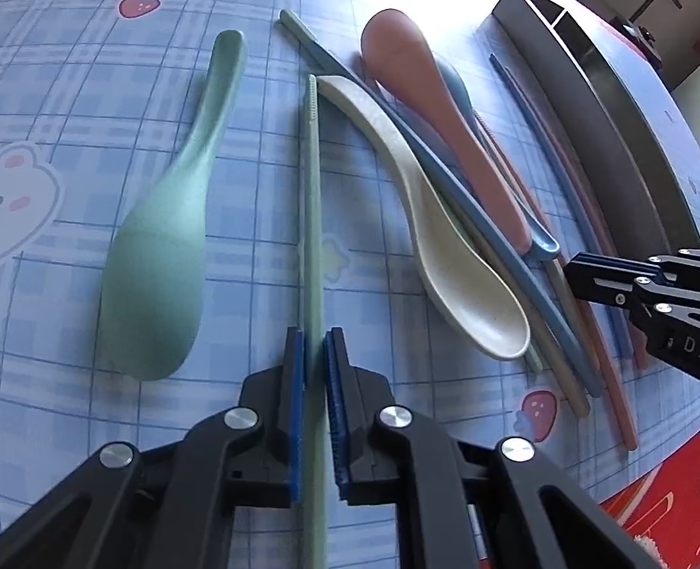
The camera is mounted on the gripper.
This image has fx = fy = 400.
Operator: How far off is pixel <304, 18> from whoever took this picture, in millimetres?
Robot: Depth: 189 millimetres.
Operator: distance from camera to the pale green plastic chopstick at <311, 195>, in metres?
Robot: 0.142 metres or so.
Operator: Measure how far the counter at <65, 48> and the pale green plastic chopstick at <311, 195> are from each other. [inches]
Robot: 5.9 inches
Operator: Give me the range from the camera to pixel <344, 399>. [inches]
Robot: Estimated at 3.4 inches.
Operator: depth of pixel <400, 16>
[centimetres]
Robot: Somewhere near 16.8 centimetres.
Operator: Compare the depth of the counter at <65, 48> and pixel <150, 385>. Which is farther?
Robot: The counter at <65, 48>, by depth.
